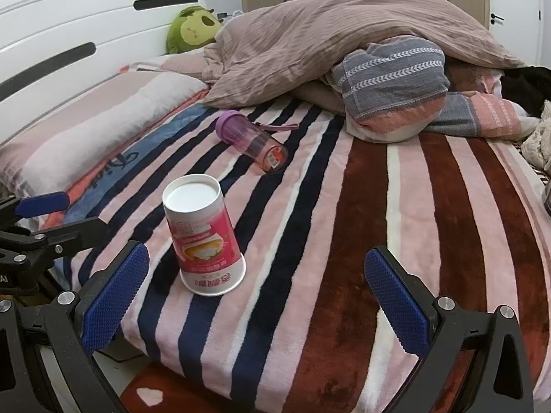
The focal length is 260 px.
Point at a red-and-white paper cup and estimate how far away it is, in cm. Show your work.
Pixel: (211, 261)
Endpoints: (173, 242), (232, 228)
Apparent size = sqrt((232 - 173)^2 + (242 - 228)^2) = 61 px
True size ≈ 6.0 cm
Depth = focal length * true size / apparent size = 260 * 6.0 / 61 = 25.6 cm
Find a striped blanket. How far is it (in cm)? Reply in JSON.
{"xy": [302, 344], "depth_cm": 21.4}
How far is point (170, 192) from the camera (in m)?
0.23
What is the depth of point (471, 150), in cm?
41.6
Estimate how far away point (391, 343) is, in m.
0.19
